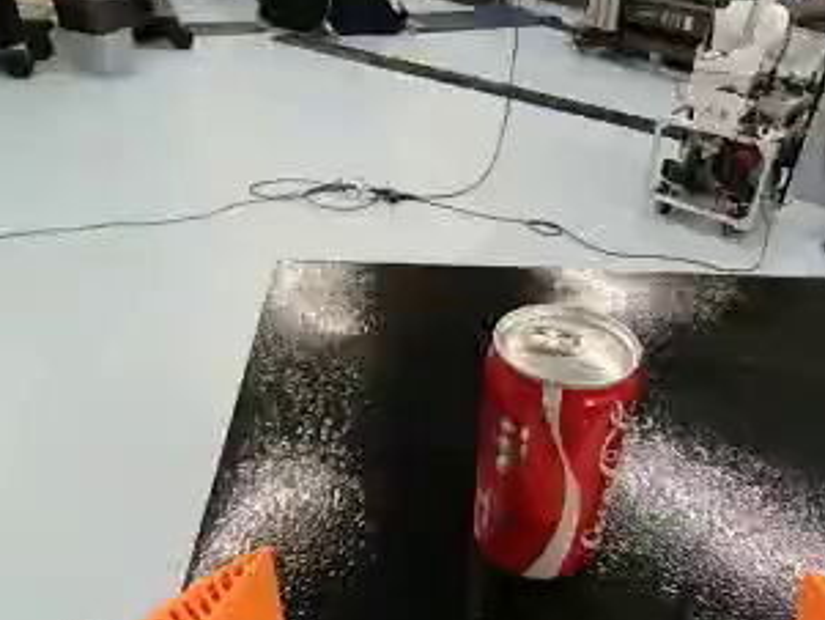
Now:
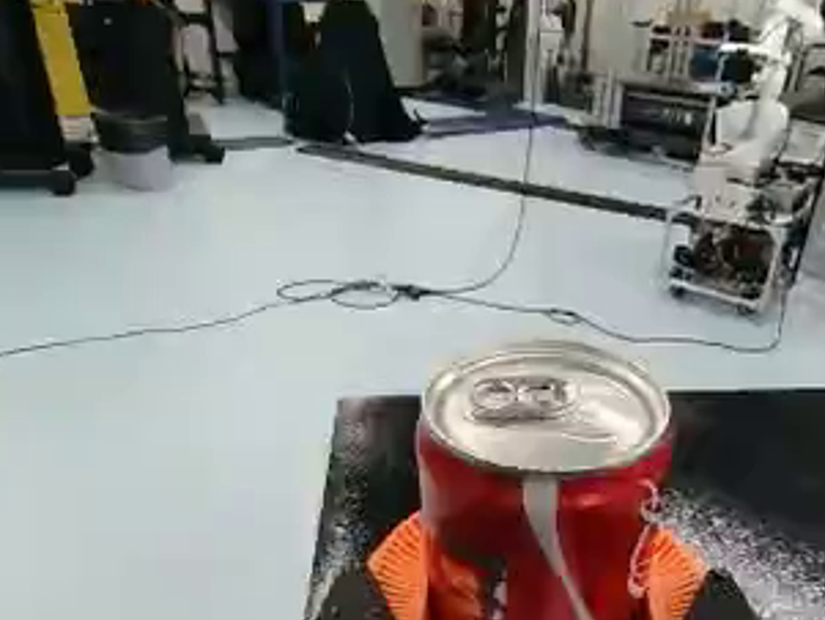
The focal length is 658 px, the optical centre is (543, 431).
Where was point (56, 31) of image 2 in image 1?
out of view
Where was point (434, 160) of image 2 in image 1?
[417, 57]
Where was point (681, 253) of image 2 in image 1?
[668, 168]
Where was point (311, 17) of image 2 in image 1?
out of view
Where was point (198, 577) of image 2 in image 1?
[168, 470]
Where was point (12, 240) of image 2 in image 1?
out of view
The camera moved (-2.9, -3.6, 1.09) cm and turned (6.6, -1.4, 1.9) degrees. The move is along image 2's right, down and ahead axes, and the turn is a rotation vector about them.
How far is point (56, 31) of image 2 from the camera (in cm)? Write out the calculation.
In image 1: out of view, so can't triangulate
Depth ≈ 381.1 cm
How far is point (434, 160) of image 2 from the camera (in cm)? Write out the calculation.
In image 1: (417, 57)
Lens distortion: small
Without the rotation = (417, 57) rotated by (-6.6, 1.4, -1.9) degrees = (430, 157)
Disparity in x = 430 - 434 = -4 px, too small to triangulate
Depth ≈ 488.8 cm
